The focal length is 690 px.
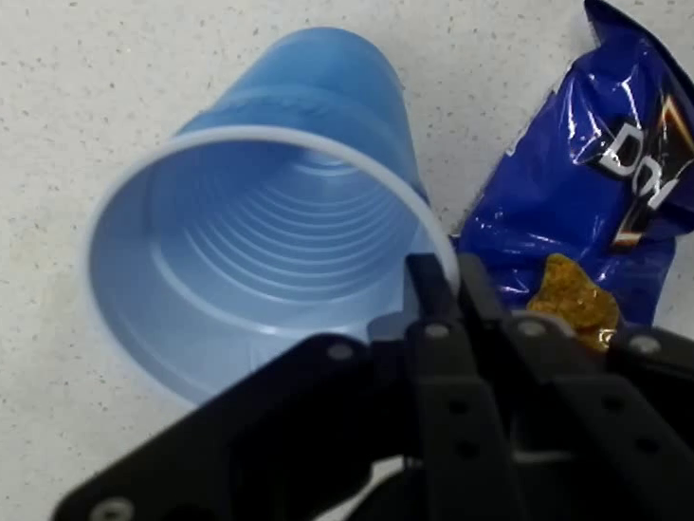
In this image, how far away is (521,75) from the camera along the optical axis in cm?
31.4

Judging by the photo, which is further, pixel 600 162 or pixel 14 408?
pixel 14 408

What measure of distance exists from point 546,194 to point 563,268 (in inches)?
1.32

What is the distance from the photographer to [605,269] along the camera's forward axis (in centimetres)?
28.6

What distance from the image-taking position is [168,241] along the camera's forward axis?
19.9cm

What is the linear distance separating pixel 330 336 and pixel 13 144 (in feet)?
0.89

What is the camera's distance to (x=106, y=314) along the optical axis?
17.4 centimetres

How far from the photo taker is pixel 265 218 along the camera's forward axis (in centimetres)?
23.3

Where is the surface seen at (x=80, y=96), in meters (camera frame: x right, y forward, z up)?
(-0.126, 0.320, 0.078)

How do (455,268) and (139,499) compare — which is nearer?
(139,499)

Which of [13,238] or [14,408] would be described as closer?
[13,238]

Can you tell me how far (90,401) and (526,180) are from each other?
0.899 feet

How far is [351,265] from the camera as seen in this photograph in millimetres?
228

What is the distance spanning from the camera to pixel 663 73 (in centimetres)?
27.4

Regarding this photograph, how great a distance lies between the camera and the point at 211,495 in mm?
87

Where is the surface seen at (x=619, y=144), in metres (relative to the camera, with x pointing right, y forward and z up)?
(0.111, 0.286, 0.048)
